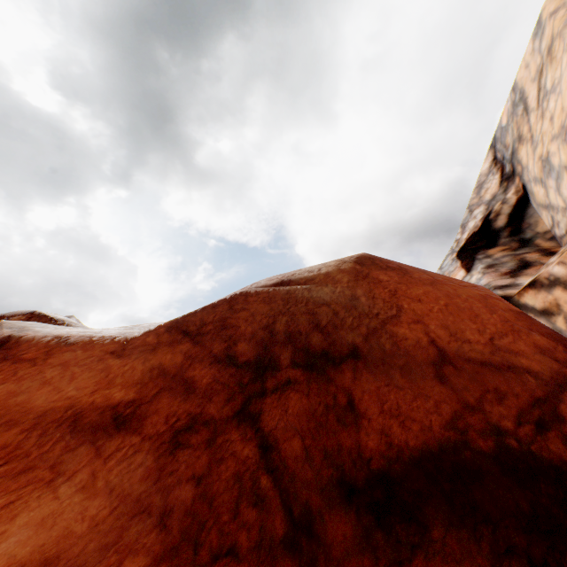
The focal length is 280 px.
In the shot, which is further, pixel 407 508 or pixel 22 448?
pixel 22 448

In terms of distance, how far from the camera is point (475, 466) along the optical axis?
1.75m

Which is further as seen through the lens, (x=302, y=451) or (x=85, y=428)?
(x=85, y=428)

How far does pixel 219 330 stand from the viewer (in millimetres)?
3236

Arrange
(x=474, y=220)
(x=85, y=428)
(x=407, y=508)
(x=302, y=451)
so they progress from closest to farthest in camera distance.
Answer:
1. (x=407, y=508)
2. (x=302, y=451)
3. (x=85, y=428)
4. (x=474, y=220)

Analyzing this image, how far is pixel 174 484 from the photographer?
2193 millimetres

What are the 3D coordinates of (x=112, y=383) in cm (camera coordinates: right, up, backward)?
(-172, -100, -284)

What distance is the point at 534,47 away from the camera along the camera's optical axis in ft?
30.9

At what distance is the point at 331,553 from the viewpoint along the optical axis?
156 centimetres

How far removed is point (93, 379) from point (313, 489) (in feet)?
7.79

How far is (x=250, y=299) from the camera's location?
3.35 m

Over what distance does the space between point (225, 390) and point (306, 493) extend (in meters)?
1.25

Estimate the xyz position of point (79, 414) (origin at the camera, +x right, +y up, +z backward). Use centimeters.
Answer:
(-182, -116, -253)

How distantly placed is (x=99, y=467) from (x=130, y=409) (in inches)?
18.4

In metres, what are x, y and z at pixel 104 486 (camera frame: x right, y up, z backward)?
(-1.38, -1.58, -2.20)

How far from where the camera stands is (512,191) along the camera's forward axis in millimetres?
11523

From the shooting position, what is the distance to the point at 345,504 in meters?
1.71

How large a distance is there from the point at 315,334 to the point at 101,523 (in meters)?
2.15

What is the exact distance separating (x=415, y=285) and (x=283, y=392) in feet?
5.48

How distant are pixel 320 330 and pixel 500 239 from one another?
12.0 m

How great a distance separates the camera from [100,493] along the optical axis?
217cm

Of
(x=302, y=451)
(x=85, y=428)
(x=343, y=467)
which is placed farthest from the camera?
(x=85, y=428)
